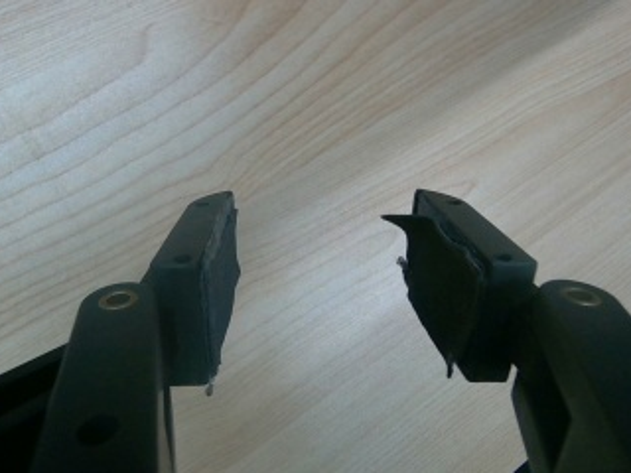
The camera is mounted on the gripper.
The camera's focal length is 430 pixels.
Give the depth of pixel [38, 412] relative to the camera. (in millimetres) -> Close to 65 millimetres.
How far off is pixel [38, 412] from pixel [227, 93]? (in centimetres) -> ~15.0 centimetres
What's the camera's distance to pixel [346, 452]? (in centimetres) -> The depth is 18.5 centimetres.
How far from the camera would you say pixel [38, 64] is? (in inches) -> Close to 6.5 inches.
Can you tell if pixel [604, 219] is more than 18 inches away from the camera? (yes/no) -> no
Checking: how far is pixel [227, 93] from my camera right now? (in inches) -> It's 7.3 inches away.
